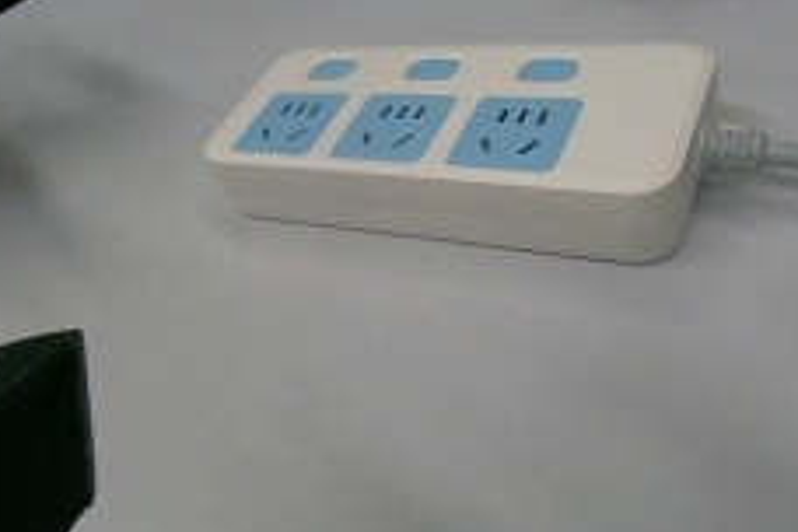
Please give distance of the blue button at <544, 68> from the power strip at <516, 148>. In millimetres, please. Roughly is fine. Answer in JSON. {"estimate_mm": 42}
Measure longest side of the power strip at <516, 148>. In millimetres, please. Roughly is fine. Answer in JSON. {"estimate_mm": 162}
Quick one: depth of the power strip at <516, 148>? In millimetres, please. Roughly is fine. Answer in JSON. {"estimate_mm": 225}
